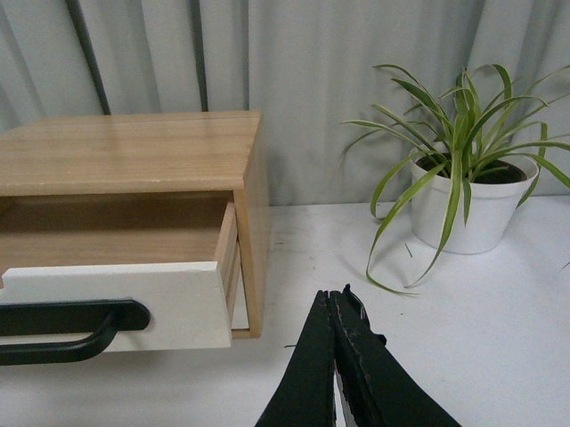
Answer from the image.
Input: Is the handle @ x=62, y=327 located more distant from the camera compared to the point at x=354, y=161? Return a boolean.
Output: False
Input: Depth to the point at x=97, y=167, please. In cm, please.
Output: 35.1 cm.
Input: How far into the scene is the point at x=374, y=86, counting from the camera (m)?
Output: Estimated at 0.582 m.
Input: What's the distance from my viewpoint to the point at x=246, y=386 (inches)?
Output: Around 14.6 in.
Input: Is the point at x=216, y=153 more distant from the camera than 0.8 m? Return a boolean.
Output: False
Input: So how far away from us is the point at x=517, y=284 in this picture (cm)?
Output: The depth is 49.7 cm.
